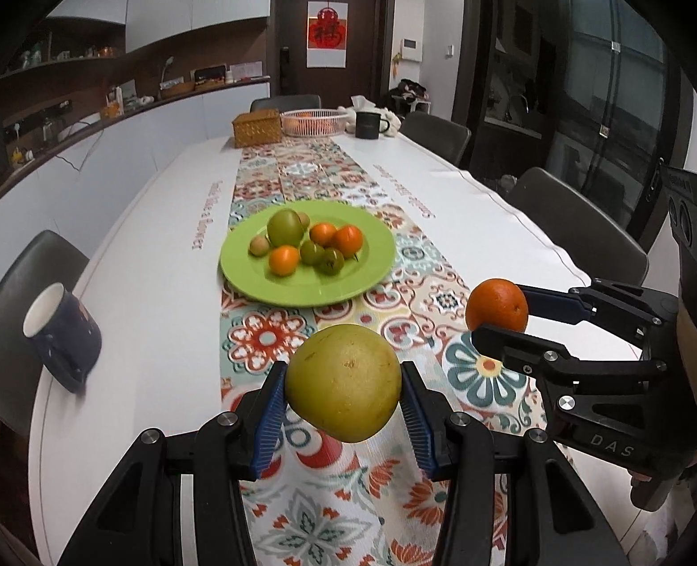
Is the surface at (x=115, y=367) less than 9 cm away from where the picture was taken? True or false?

false

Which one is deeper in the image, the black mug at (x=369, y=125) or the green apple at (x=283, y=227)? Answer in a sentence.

Of the green apple at (x=283, y=227) and the black mug at (x=369, y=125), the one farther from the camera is the black mug.

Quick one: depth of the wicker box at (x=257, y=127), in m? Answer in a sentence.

Along the camera's viewing axis, the wicker box at (x=257, y=127) is 0.740 m out.

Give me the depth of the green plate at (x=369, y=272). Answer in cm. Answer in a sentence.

The estimated depth of the green plate at (x=369, y=272) from the camera is 30.4 cm.

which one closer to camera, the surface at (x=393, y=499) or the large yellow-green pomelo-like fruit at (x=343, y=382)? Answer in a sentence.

When the surface at (x=393, y=499) and the large yellow-green pomelo-like fruit at (x=343, y=382) are compared by distance to the camera, the closer is the large yellow-green pomelo-like fruit at (x=343, y=382).

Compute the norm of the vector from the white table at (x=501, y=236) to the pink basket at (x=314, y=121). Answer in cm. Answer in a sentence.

The pink basket at (x=314, y=121) lies at a distance from the white table at (x=501, y=236) of about 70.3 cm.

